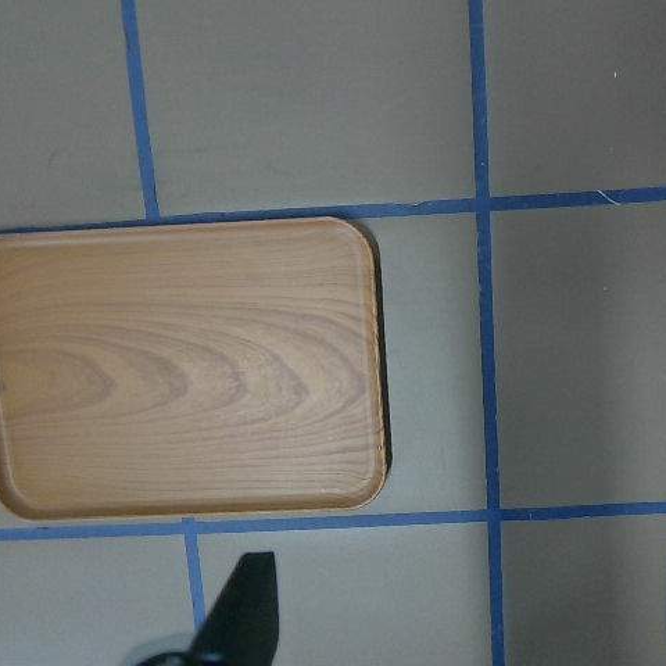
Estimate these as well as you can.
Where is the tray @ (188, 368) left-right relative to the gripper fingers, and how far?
Left by 7.5 inches.
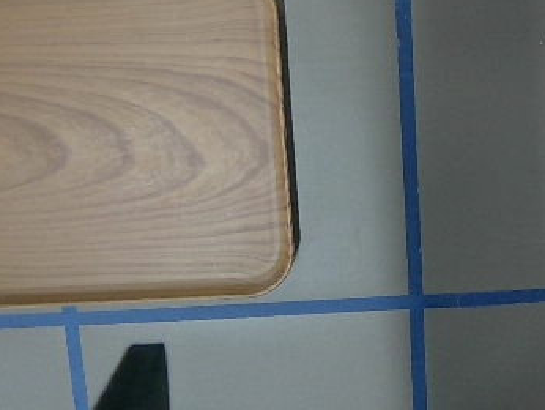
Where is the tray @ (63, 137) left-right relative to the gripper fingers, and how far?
Left by 7.6 inches.
